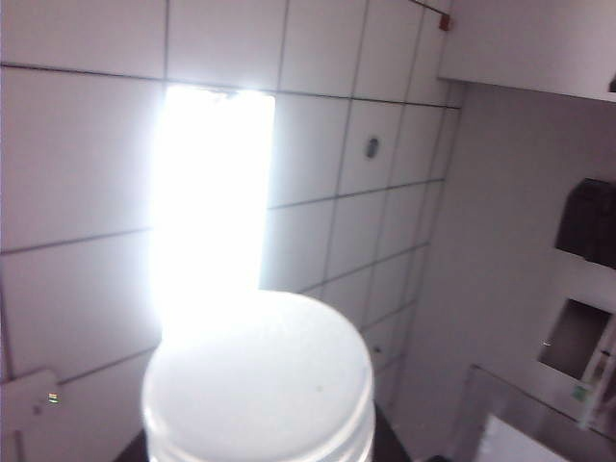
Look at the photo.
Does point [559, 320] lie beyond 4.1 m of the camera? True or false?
false
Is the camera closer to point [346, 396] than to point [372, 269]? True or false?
true
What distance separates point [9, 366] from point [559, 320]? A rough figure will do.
3.1 m
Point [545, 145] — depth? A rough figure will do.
3.0 m
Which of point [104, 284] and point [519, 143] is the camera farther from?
point [519, 143]
